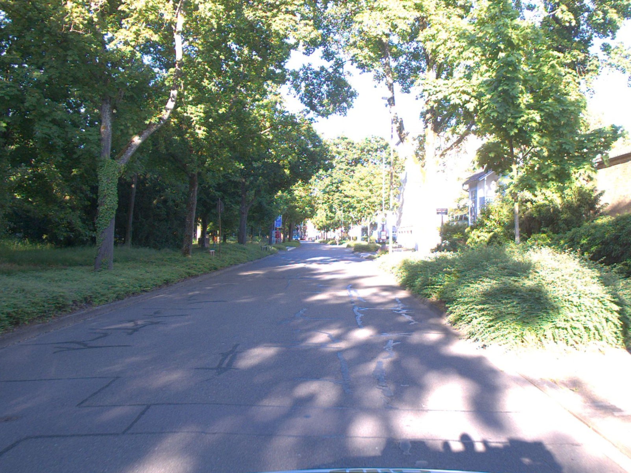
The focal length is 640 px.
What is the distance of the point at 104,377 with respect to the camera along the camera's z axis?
7194 millimetres

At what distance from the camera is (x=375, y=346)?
29.7ft

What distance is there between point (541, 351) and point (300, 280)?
1445 cm

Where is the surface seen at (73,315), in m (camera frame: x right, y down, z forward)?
(-4.60, 1.44, 12.37)

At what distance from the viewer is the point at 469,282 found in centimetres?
1164

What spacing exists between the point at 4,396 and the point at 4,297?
15.7ft

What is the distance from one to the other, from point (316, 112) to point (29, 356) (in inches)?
916

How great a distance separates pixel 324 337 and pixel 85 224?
33.2 metres

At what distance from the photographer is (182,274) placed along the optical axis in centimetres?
2174

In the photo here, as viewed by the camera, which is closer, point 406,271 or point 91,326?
point 91,326

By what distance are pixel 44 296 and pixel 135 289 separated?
4.92 m

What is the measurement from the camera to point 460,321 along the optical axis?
11014 mm

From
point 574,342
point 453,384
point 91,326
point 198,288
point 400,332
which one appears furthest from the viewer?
point 198,288

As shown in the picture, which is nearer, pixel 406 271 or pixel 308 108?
pixel 406 271

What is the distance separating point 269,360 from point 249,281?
14.6m

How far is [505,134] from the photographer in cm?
1312

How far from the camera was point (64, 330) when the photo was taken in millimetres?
11189

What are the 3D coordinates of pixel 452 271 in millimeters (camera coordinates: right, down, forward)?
(2929, 724, 13536)

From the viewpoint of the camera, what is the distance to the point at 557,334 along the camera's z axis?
8.39 m

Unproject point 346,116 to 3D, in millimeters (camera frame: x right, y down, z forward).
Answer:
(1448, -5340, 29742)

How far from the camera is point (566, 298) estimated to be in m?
8.66

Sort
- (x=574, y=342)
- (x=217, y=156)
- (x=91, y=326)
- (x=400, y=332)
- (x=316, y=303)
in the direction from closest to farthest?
(x=574, y=342) < (x=400, y=332) < (x=91, y=326) < (x=316, y=303) < (x=217, y=156)

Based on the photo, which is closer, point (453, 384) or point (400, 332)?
point (453, 384)
